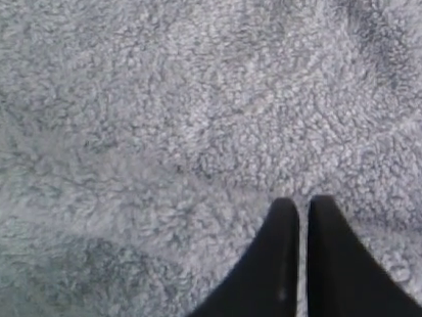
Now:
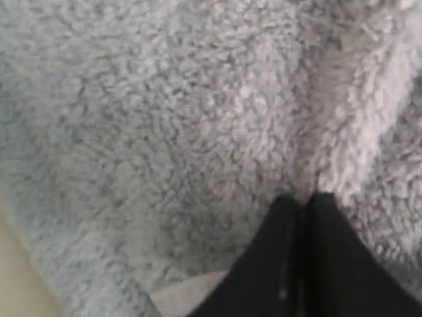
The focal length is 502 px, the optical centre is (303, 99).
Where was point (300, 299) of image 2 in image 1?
on the gripper
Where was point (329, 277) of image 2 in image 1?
on the gripper
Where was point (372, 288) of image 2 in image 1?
on the gripper
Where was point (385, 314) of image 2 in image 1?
on the gripper
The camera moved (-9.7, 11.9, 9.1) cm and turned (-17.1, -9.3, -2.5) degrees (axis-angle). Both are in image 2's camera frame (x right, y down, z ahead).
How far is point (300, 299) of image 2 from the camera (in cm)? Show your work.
Match in image 1: it moves with the camera, so can't triangulate
Estimated depth ~ 11.1 cm
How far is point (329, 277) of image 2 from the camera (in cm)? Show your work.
Match in image 1: it moves with the camera, so can't triangulate
Estimated depth ~ 8.3 cm
